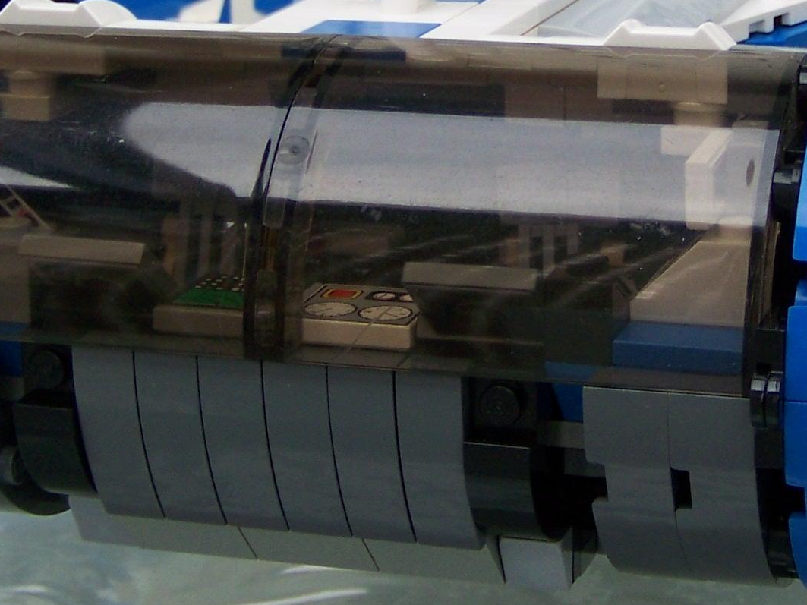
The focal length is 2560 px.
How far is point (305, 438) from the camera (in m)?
0.299
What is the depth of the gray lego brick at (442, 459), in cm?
29.9
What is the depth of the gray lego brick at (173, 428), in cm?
30.8
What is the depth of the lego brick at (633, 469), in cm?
29.7
